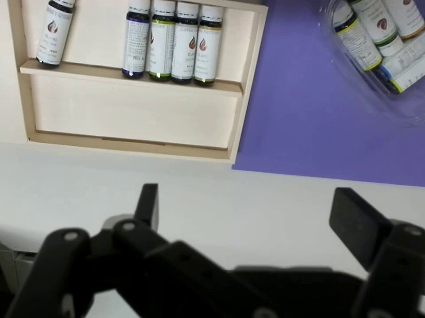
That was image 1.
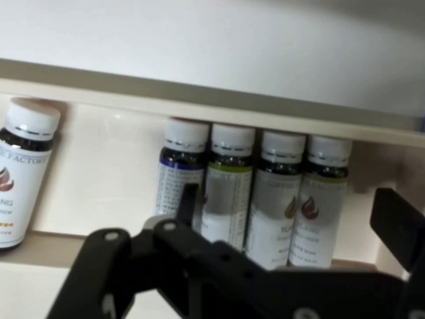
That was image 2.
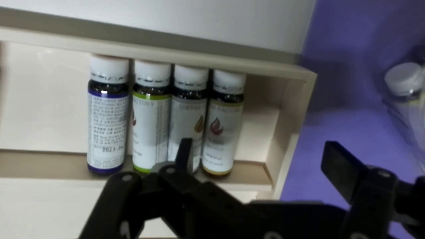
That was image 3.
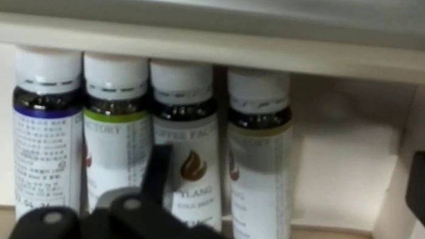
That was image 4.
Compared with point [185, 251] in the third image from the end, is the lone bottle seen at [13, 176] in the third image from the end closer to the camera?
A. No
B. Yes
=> A
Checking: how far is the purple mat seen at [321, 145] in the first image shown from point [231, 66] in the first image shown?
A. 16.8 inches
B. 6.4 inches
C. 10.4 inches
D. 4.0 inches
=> B
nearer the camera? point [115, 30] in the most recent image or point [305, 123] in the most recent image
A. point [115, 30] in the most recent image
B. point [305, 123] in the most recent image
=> A
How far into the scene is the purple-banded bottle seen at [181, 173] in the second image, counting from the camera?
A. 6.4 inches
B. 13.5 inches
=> A
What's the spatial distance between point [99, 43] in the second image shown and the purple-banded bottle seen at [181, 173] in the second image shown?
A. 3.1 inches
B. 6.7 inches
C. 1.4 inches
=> A
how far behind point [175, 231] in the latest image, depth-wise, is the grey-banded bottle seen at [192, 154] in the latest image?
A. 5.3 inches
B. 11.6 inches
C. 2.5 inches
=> C
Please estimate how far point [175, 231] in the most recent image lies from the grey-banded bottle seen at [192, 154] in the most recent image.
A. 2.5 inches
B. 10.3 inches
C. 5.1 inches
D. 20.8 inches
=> A
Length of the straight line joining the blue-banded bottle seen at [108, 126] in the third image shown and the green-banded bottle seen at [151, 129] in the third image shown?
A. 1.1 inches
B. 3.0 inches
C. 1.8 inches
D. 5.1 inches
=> A
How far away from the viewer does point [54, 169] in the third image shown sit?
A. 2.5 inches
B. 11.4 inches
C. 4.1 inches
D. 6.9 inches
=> D
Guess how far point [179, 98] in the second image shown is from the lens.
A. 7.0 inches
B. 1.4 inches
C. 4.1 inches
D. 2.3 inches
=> A
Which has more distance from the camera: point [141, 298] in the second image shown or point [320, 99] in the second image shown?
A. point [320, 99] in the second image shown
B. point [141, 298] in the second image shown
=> B
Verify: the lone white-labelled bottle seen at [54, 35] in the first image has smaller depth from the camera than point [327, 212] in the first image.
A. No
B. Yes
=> B
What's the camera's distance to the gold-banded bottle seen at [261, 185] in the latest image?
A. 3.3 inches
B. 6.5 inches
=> B
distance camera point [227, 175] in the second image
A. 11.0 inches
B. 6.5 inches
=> B
